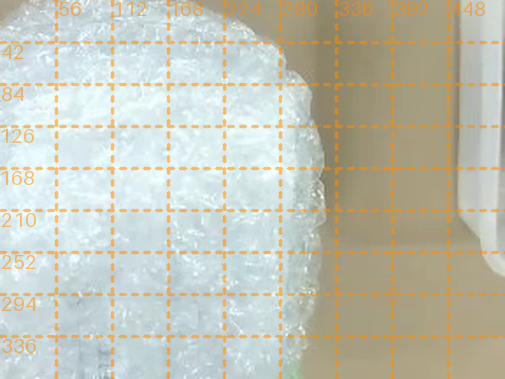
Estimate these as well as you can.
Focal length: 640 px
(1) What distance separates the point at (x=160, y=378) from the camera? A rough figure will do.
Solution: About 12 centimeters
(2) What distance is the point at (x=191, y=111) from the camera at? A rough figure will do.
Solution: About 12 centimeters
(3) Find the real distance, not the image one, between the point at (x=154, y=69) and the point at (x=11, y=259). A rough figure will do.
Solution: About 4 centimeters
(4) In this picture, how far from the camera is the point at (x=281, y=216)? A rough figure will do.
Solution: About 12 centimeters
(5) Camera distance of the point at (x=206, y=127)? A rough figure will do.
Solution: About 11 centimeters
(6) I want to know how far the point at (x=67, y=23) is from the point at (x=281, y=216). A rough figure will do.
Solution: About 6 centimeters
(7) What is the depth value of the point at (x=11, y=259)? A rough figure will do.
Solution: About 11 centimeters
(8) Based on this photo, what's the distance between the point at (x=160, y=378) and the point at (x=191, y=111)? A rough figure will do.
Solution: About 5 centimeters
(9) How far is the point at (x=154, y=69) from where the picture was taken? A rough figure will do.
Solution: About 12 centimeters
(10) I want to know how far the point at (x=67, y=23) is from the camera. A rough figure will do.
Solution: About 13 centimeters
